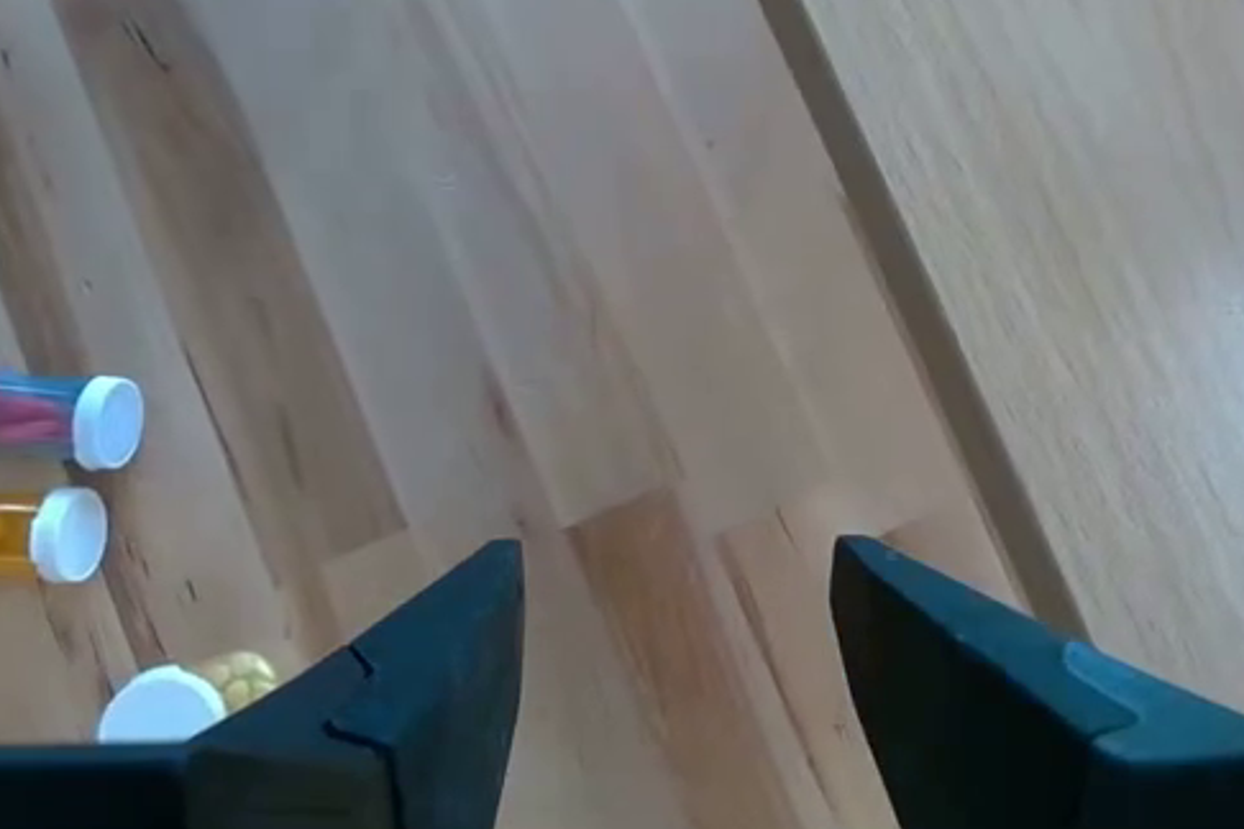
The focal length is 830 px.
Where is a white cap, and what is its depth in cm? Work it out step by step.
Pixel: (111, 415)
Edge pixels: (107, 377), (107, 469)
Size in the image = 469 − 377 = 92 px
Physical size ≈ 2.7 cm
Distance = focal length × physical size ÷ size in the image = 830 × 2.7 ÷ 92 = 24.4 cm
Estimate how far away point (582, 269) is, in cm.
27.8
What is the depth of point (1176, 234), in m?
0.141
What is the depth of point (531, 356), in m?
0.272
